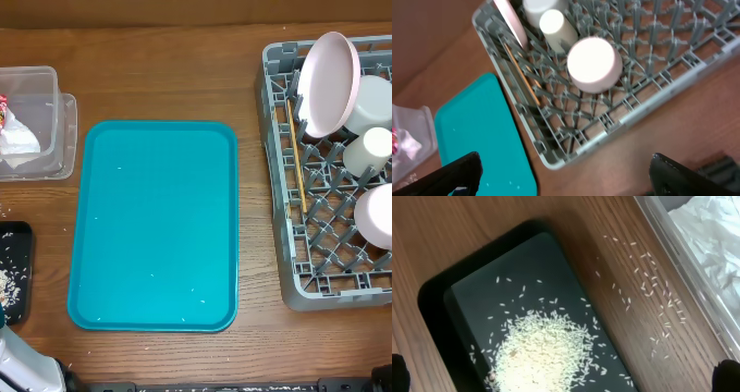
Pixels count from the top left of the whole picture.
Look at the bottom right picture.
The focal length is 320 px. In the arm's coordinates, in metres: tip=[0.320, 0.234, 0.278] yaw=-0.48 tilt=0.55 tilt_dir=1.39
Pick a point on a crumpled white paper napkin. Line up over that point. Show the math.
Crumpled white paper napkin: at (738, 249)
Spot straight below the gripper: (603, 306)
Error right in the image ≈ 0.126 m
Error up in the image ≈ 0.059 m
Image right, in the arm's axes = (cos(yaw), sin(yaw)) = (cos(-0.48), sin(-0.48)) = (0.887, -0.462)
Image up, in the arm's axes = (-sin(yaw), cos(yaw)) = (0.462, 0.887)
Move = error right × image right + error up × image up = 0.126 × (0.887, -0.462) + 0.059 × (0.462, 0.887) = (0.139, -0.006) m
Target = tip + move = (0.320, 0.234) + (0.139, -0.006) = (0.459, 0.228) m
Length of the move = √(0.139² + (-0.006)²) = 0.139 m
Lined up before the move (within 0.02 m)? 0.139 ≥ 0.02, so no
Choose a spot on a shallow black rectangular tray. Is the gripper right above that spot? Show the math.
Shallow black rectangular tray: at (444, 292)
Spot straight below the gripper: (603, 306)
Error right in the image ≈ -0.204 m
Error up in the image ≈ 0.011 m
Image right, in the arm's axes = (cos(yaw), sin(yaw)) = (cos(-0.48), sin(-0.48)) = (0.887, -0.462)
Image up, in the arm's axes = (-sin(yaw), cos(yaw)) = (0.462, 0.887)
Move = error right × image right + error up × image up = -0.204 × (0.887, -0.462) + 0.011 × (0.462, 0.887) = (-0.176, 0.104) m
Target = tip + move = (0.320, 0.234) + (-0.176, 0.104) = (0.144, 0.338) m
Length of the move = √((-0.176)² + 0.104²) = 0.204 m
Lined up (within 0.02 m)? 0.204 ≥ 0.02, so no
